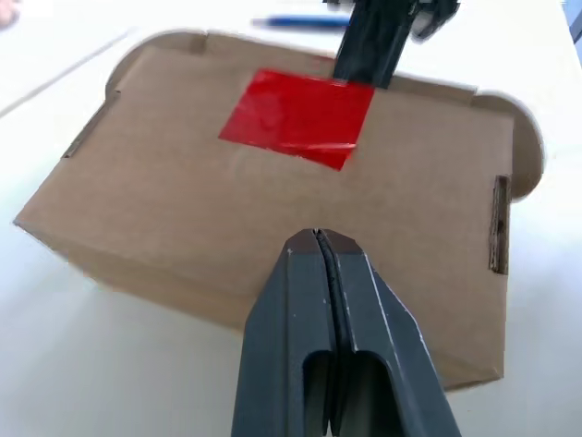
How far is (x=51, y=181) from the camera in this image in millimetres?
115

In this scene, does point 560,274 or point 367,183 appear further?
point 560,274

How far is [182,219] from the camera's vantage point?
0.11 metres

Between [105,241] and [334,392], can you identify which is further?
[105,241]

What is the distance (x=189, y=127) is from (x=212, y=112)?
0.033 feet

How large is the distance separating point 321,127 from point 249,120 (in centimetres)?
2.5

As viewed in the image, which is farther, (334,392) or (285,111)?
(285,111)

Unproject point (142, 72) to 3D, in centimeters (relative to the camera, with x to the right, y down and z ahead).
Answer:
(-5.9, -5.9, 14.5)

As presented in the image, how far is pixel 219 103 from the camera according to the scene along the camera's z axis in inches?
5.30

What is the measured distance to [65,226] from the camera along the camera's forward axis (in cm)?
10.5

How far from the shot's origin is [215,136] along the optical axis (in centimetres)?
12.5

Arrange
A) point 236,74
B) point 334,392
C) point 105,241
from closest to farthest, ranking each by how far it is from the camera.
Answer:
point 334,392 → point 105,241 → point 236,74

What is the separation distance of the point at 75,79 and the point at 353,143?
0.896 ft

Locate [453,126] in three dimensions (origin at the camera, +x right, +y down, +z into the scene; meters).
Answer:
(0.057, -0.033, 0.129)

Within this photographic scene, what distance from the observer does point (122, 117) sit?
0.429 feet

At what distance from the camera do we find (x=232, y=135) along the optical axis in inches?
4.90

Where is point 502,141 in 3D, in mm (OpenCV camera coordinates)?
(73, -27, 125)

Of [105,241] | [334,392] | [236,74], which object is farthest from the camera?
[236,74]

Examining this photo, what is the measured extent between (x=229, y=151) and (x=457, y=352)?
0.290 feet

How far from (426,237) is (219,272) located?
0.06m

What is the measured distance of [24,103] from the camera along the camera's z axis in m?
0.27

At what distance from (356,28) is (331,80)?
0.068ft

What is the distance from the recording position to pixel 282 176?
0.12 meters
